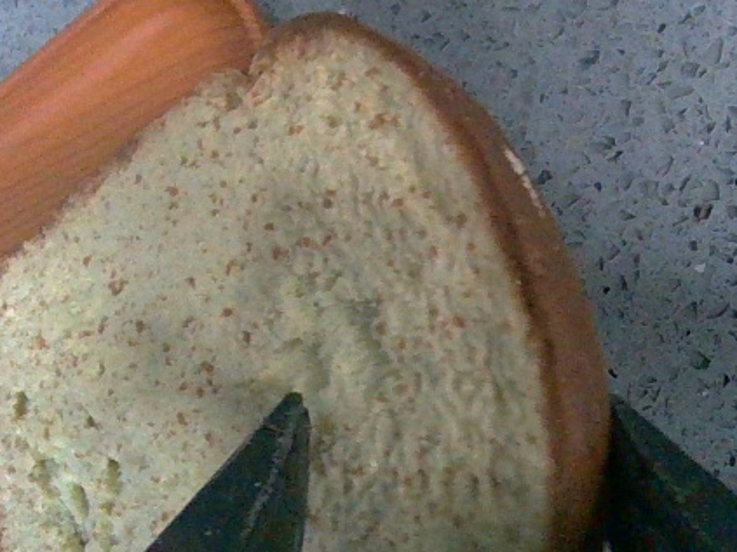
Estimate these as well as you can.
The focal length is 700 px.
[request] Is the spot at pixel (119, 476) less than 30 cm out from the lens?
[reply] yes
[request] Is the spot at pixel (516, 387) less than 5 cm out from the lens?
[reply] no
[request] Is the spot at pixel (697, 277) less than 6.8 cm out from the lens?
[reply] no
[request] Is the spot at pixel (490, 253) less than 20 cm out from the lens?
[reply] yes
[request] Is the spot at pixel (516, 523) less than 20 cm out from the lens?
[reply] yes
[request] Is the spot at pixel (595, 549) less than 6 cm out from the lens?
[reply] no
